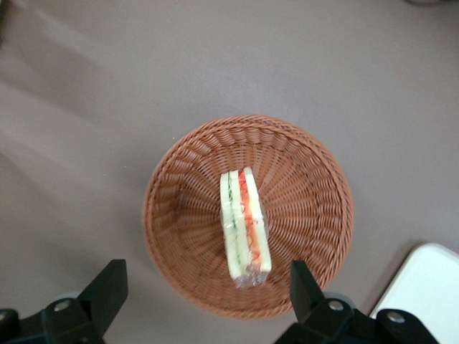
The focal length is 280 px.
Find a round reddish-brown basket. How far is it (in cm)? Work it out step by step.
Location: (178, 216)
Opposite edges: (163, 275), (332, 156)
Size in the image = sqrt((332 - 163)^2 + (275 - 156)^2) = 207 px
True size: about 29.1 cm
Depth = focal length * true size / size in the image = 280 * 29.1 / 207 = 39.4 cm
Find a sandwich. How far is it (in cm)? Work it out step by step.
Location: (244, 223)
Opposite edges: (236, 170), (253, 286)
Size in the image = sqrt((253 - 236)^2 + (286 - 170)^2) = 117 px
True size: about 15.9 cm
Depth = focal length * true size / size in the image = 280 * 15.9 / 117 = 38.1 cm
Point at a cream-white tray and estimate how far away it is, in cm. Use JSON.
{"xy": [424, 287], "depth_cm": 44.7}
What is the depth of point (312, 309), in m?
0.111
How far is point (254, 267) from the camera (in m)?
0.320
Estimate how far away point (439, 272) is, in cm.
44.4
